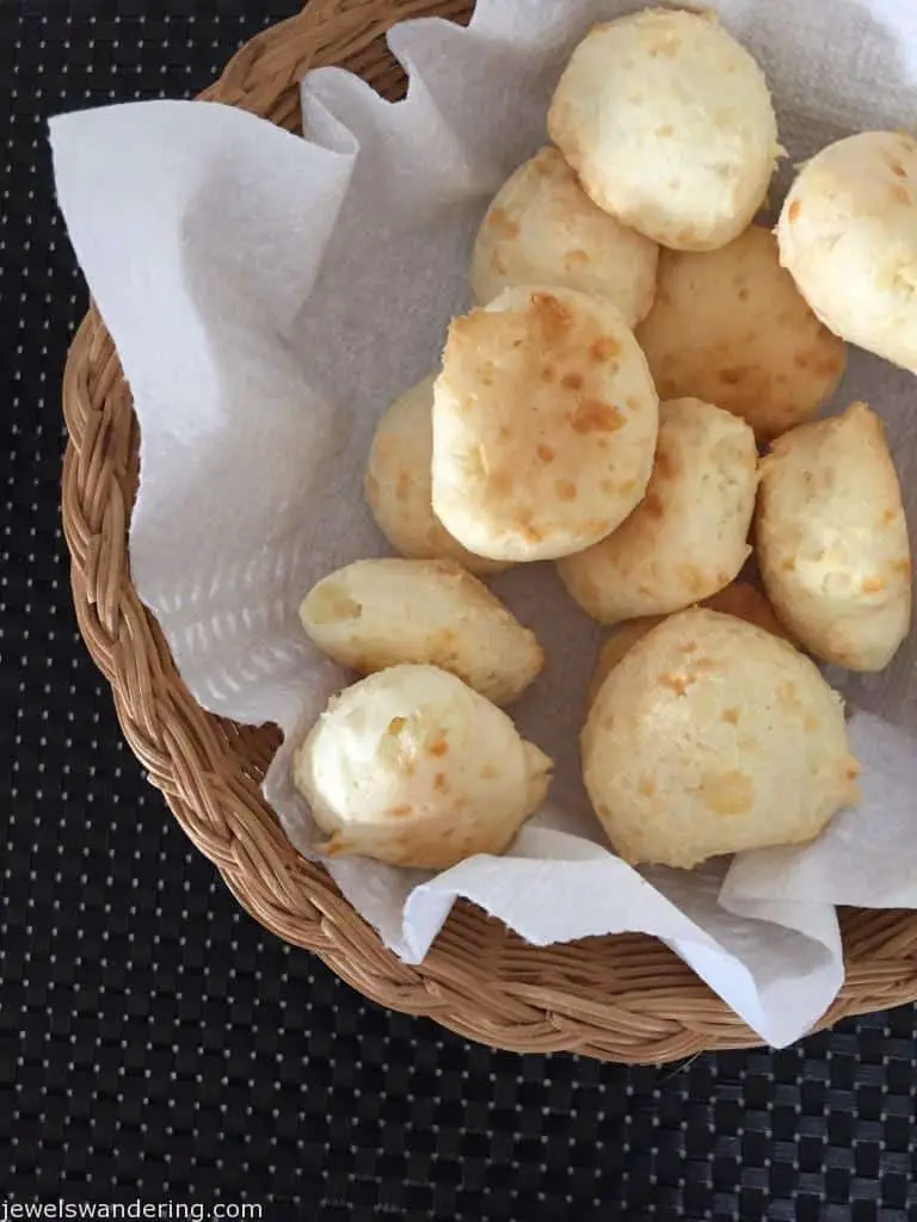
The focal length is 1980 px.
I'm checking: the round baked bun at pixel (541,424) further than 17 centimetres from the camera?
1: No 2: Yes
2: Yes

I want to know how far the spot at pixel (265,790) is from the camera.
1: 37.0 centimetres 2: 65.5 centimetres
1: 37.0 centimetres

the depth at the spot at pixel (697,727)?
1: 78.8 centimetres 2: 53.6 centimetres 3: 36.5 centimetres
3: 36.5 centimetres

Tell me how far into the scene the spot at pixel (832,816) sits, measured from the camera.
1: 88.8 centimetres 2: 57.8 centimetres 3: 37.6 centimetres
3: 37.6 centimetres

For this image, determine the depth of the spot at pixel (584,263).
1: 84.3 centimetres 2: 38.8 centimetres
2: 38.8 centimetres

